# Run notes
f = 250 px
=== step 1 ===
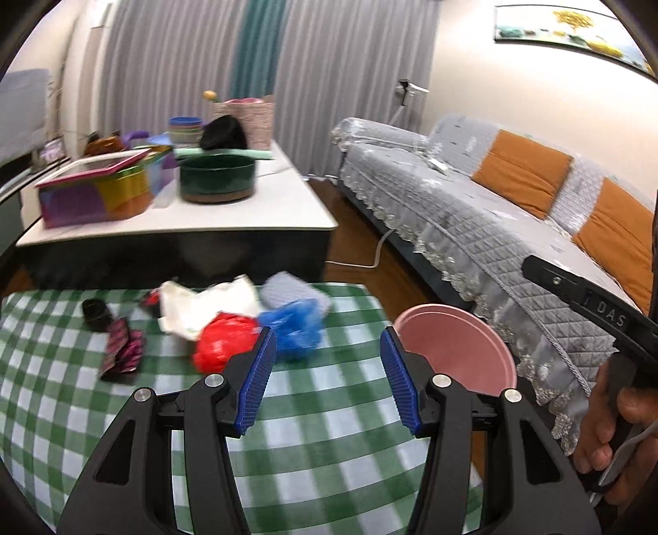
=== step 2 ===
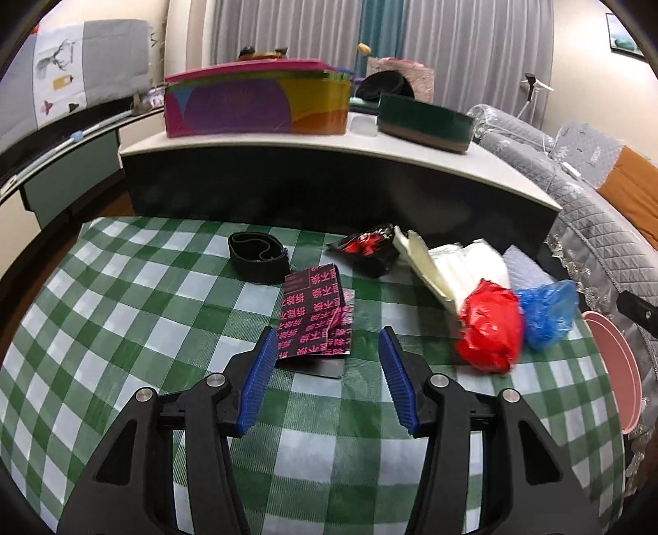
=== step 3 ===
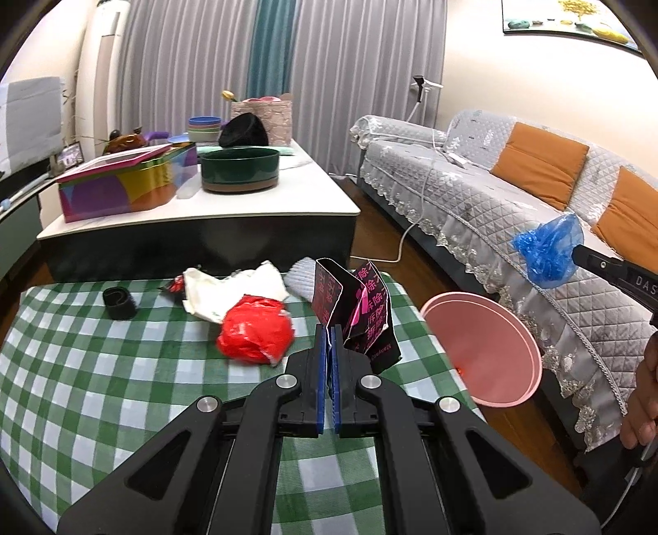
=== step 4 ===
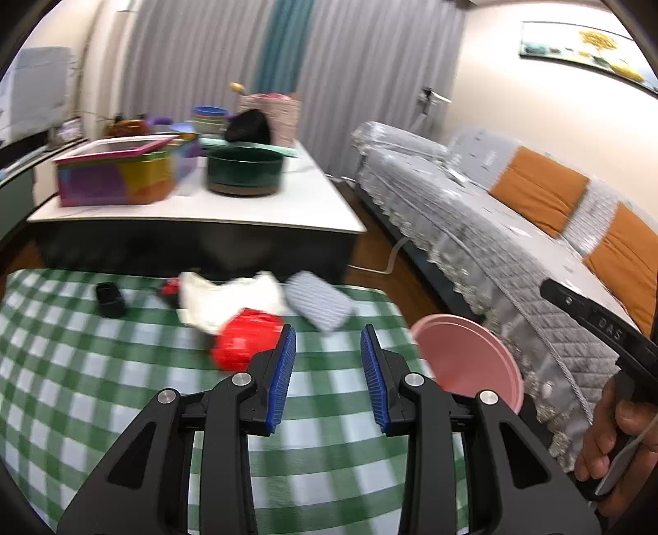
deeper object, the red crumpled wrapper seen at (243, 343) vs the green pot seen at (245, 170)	green pot
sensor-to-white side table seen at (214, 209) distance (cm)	31.0
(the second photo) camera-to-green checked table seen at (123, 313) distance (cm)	16.8
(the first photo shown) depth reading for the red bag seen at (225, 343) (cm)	23.2
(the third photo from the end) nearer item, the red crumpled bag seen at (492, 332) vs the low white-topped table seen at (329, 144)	red crumpled bag
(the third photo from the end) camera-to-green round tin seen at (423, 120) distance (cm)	25.7
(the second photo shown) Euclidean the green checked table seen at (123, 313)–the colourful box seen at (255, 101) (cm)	24.8
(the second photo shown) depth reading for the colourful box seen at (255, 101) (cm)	22.1
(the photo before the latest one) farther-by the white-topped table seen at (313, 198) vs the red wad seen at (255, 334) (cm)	14.9
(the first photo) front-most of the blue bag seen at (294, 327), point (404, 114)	blue bag seen at (294, 327)
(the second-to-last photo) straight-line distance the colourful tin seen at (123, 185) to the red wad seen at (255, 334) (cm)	29.7
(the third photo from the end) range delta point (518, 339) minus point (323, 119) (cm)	-8.1
